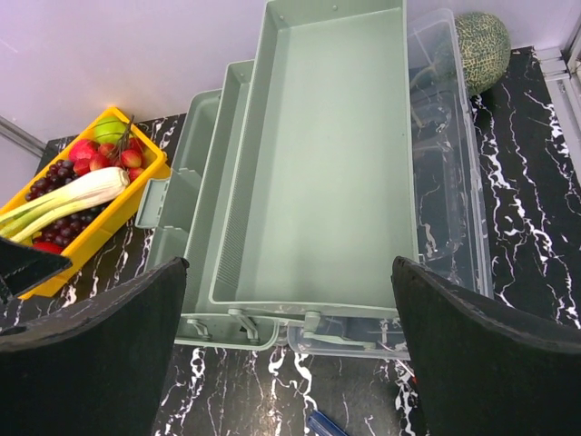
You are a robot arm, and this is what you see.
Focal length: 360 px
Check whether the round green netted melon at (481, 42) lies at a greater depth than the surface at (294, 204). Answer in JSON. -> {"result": true}
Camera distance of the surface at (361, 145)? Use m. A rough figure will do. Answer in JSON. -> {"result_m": 0.36}
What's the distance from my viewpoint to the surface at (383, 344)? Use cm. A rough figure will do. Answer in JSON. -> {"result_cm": 35}
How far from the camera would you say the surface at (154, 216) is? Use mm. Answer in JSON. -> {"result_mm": 568}
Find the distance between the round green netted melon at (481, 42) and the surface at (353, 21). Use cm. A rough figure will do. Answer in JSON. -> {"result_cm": 20}
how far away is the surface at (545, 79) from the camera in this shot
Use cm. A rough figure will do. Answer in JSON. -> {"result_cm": 58}
